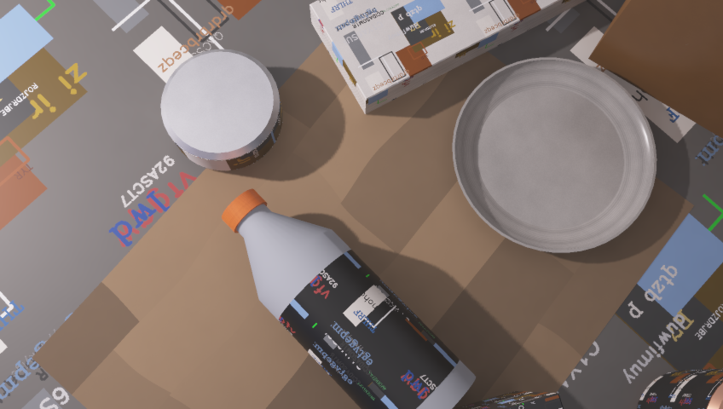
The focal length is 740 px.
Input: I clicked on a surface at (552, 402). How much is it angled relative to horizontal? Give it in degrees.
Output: 0
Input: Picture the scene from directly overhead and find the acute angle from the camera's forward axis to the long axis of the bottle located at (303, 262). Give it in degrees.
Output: 48
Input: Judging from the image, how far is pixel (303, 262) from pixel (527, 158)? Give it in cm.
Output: 20
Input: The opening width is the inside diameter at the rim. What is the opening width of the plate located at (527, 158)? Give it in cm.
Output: 15
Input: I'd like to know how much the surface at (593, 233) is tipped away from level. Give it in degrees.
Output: 26
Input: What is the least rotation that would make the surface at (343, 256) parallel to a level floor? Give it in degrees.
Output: 46
